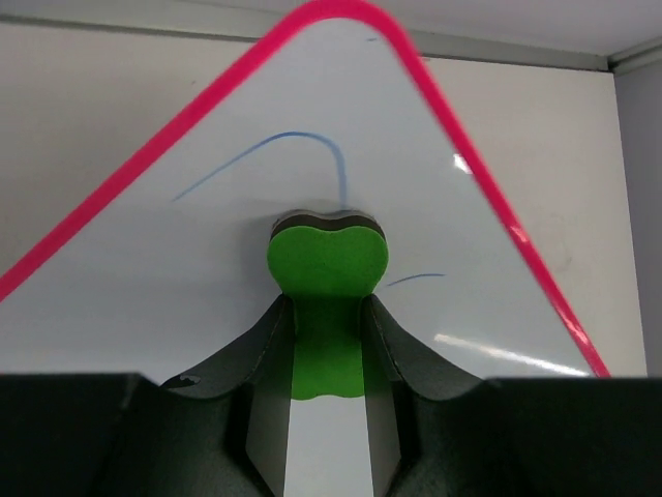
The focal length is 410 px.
Input: Need depth of the spot at (357, 337) from the camera. Use centimetres.
Output: About 14.5 centimeters
Input: From the camera's point of view, is the spot at (108, 287) more than 7 centimeters away?
Output: Yes
Input: Which object lies further away from the lens, the spot at (622, 291) or the spot at (36, 267)?
Output: The spot at (622, 291)
